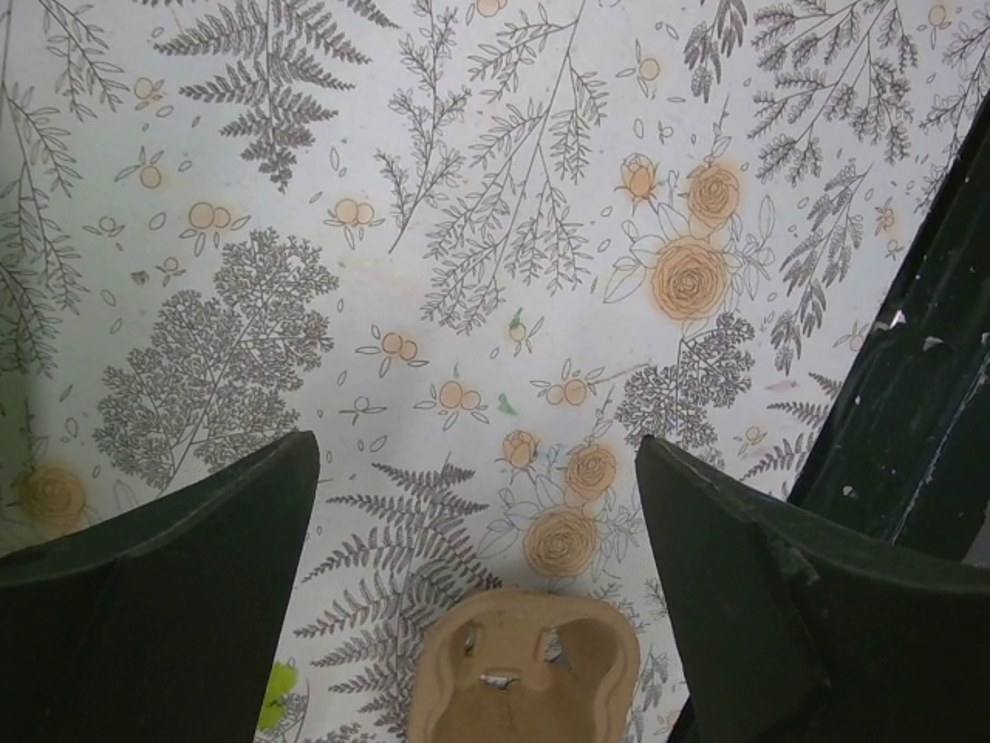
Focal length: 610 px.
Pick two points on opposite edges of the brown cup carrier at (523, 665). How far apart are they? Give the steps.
Physical size ~ 10.5 cm
Opposite edges: (416, 665), (639, 665)
Size in pixels = 639 - 416 = 223 px
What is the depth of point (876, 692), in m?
0.063
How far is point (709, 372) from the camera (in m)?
0.308
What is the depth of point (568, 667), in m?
0.314
